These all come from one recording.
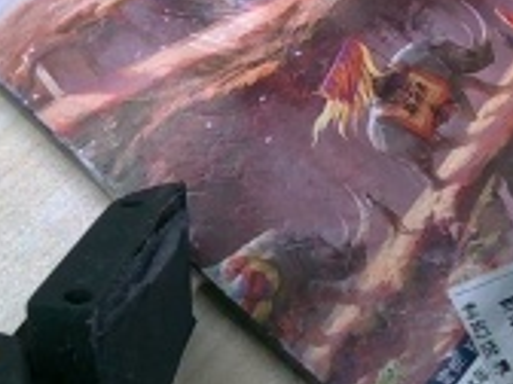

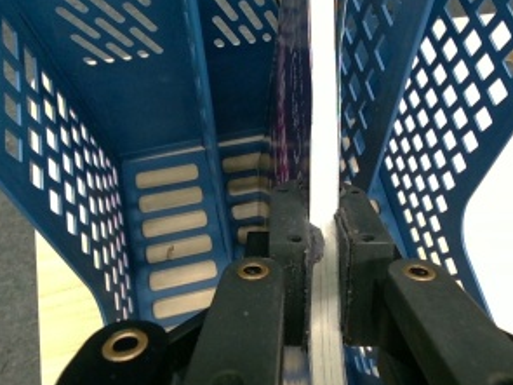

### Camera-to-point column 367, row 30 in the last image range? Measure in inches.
7.1

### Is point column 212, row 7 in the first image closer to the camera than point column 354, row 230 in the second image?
no

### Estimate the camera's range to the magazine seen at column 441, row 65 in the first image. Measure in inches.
5.5

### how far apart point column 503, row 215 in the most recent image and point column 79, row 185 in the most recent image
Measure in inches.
15.2

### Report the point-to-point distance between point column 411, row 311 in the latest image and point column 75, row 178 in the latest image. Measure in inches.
8.7

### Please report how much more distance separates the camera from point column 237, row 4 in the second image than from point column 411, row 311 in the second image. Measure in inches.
6.7

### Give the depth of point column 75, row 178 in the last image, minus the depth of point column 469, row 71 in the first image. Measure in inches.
3.7

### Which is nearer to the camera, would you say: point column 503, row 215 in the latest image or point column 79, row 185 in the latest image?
point column 79, row 185 in the latest image

